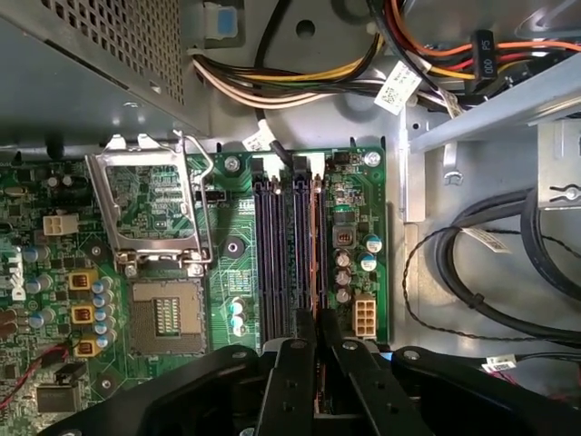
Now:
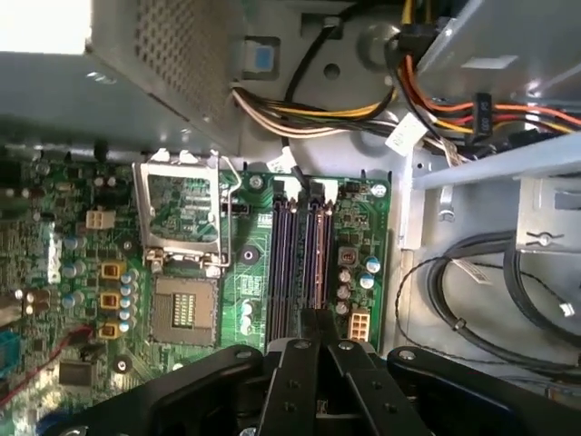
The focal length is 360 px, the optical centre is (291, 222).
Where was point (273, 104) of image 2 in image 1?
[242, 72]
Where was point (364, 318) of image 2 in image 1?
[369, 304]
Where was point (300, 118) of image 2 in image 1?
[275, 85]
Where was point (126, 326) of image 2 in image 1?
[104, 341]
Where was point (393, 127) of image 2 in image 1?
[381, 84]
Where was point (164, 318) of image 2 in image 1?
[147, 327]
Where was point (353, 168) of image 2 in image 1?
[341, 137]
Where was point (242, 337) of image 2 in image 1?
[236, 339]
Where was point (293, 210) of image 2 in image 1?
[277, 191]
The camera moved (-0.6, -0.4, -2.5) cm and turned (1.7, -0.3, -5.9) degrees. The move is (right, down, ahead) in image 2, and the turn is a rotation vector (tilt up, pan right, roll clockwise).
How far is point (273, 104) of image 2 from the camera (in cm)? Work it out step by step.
In image 1: (242, 72)
Lens distortion: small
With the camera's turn undone = (242, 72) rotated by (-1.7, 0.3, 5.9) degrees = (259, 80)
Shift in y = 80 - 104 = -24 px
Pixels from centre = 80 - 222 = -142 px
Depth = (focal length · move down - pixels from centre · move ahead) / shift = (360 · (-0.4) - (-142) · (-2.5)) / (-24) = (-144 - 355) / (-24) = -499 / (-24) = 20.8 cm
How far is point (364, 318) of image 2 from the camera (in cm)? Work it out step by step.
In image 1: (369, 304)
Lens distortion: small
With the camera's turn undone = (369, 304) rotated by (-1.7, 0.3, 5.9) degrees = (362, 323)
Shift in y = 323 - 318 = 5 px, too small to triangulate
Depth ≈ 20.3 cm
